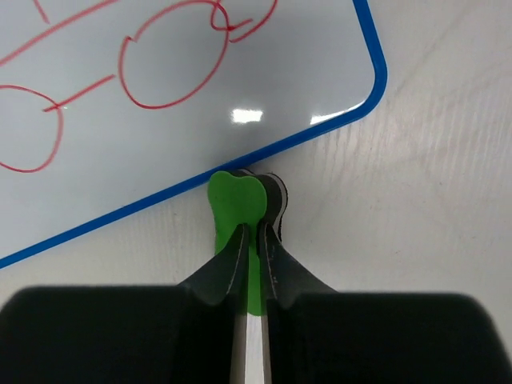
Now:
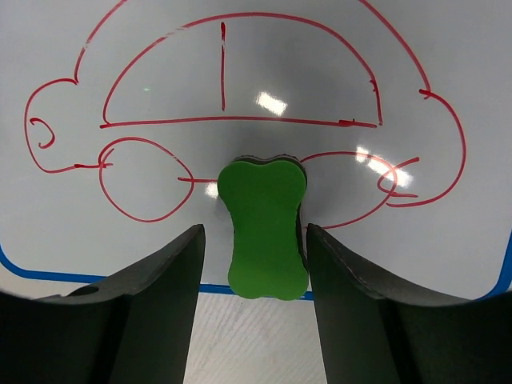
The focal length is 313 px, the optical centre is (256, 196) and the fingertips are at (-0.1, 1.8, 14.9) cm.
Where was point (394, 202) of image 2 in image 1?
[236, 36]
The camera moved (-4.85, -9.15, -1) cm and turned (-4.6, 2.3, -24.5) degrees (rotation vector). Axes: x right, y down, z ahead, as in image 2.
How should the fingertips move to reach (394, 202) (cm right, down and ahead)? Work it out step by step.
Same point in image 1: (236, 36)
Lens distortion: small
With the camera's turn undone = (236, 36) rotated by (4.6, -2.3, 24.5) degrees = (299, 8)
Shift in y = 8 - 202 = -194 px
Pixels from centre = 8 - 196 = -188 px
Depth = (focal length * move down - pixels from centre * move ahead) / shift = (313 * (-9.15) - (-188) * (-1)) / (-194) = (-2863.95 - 188) / (-194) = -3051.95 / (-194) = 15.7 cm
Right of the camera = (x - centre x) * depth / focal length = (394 - 256) * 15.7 / 313 = 6.9 cm
Down from the camera = (y - centre y) * depth / focal length = (202 - 196) * 15.7 / 313 = 0.3 cm
Offset = (right, down, depth) - fingertips = (6.9, 0.3, 15.7) - (-0.1, 1.8, 14.9) = (7.0, -1.5, 0.8) cm
Would closing now pinch that exact spot? no
